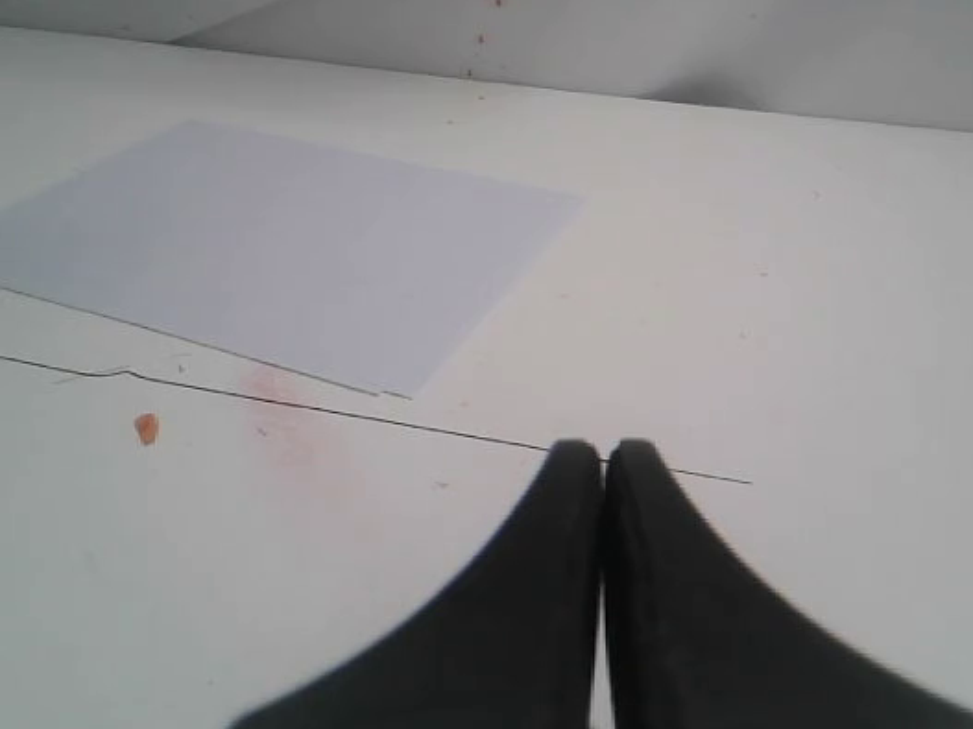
**whats the distance gripper tips -> the paper seen at (329, 262)
[centimetres] Answer in JSON.**
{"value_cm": 40.7}

